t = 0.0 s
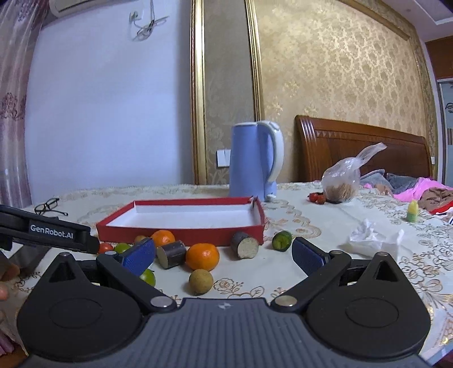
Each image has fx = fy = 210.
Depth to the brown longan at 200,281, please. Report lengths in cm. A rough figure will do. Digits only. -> 22
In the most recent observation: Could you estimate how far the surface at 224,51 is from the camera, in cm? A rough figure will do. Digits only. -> 106
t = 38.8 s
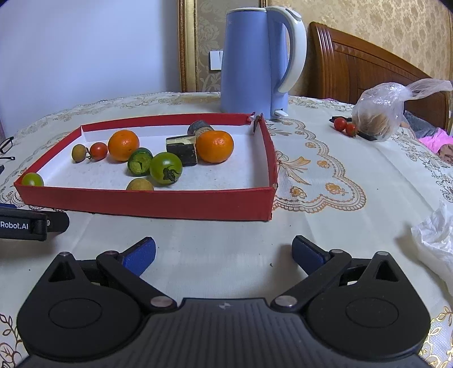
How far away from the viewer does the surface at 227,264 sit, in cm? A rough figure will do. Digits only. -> 14
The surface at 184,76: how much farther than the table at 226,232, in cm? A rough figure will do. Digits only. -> 64
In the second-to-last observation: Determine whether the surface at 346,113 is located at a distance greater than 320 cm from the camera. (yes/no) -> no
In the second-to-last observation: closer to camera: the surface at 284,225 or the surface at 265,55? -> surface at 284,225
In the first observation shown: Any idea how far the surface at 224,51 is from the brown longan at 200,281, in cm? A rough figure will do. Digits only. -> 124
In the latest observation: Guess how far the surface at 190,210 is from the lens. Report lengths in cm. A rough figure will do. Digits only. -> 17
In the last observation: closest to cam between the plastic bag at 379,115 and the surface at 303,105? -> plastic bag at 379,115
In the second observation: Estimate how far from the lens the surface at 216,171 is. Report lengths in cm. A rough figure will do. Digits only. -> 24
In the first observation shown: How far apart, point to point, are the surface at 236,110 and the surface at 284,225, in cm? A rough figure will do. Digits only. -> 87
